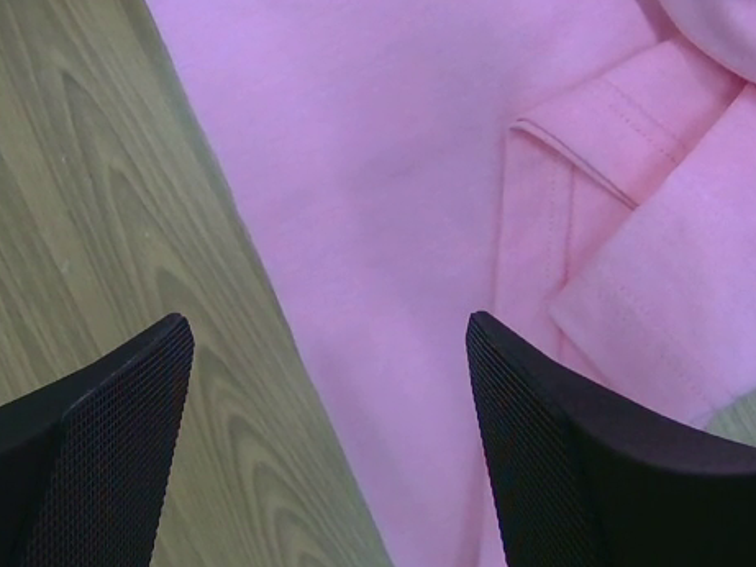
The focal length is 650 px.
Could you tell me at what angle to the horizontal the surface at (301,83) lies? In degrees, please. 0°
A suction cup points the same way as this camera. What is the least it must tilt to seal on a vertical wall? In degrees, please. 75°
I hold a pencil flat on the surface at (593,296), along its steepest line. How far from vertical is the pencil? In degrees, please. 67°
